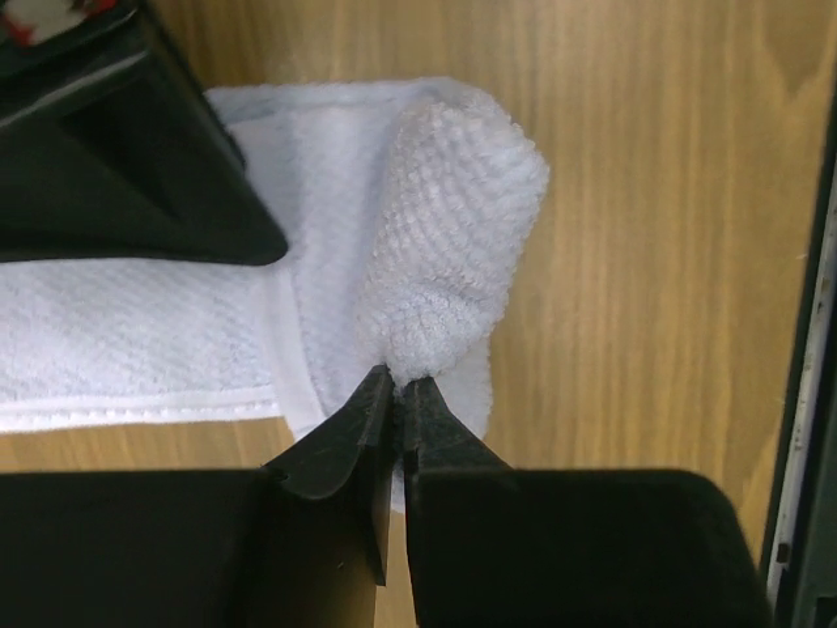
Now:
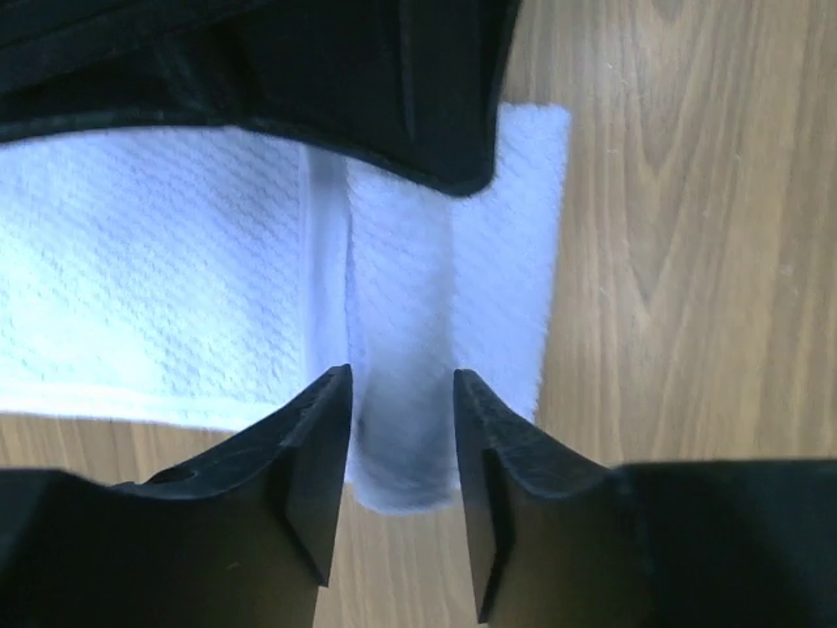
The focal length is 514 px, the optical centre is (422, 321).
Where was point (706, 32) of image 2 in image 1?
out of view
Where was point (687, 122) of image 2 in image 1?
[343, 45]
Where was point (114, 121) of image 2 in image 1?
moved
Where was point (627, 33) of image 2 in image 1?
out of view
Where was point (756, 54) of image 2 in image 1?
out of view
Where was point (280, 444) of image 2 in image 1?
on the gripper
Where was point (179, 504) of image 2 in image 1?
on the gripper
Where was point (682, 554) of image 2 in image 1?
on the gripper
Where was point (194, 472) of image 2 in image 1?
on the gripper
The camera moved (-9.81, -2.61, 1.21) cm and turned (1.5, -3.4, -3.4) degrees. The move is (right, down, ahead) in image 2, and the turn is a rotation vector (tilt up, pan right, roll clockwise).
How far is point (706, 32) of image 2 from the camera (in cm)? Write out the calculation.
Match in image 1: out of view, so can't triangulate
Depth by eye ≈ 16.0 cm
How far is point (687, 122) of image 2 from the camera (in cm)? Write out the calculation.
Match in image 1: (343, 45)
Lens distortion: small
Corrected for the turn = (343, 45) rotated by (-1.5, 3.4, 3.4) degrees = (391, 61)
Shift in x = 391 − 687 = -296 px
Pixels from centre = 391 − 422 = -31 px
Depth = (focal length × move right − pixels from centre × move ahead) / shift = (514 × (-9.81) − (-31) × 1.21) / (-296) = (-5042.34 − (-37.51)) / (-296) = -5004.83 / (-296) = 16.9 cm
